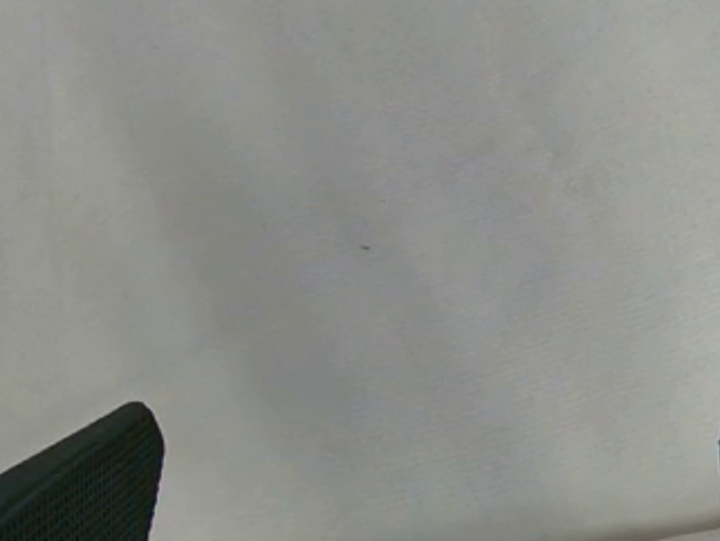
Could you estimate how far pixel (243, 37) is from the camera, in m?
Depth: 0.283 m.
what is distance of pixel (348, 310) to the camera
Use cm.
Close to 28.5 cm.
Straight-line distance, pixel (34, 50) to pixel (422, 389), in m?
Straight line: 0.152 m.
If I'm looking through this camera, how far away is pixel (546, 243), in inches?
Approximately 10.7 in.
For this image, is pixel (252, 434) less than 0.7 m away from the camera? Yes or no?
Yes.
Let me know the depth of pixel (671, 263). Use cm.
Pixel (671, 263) sits about 26.6 cm away.
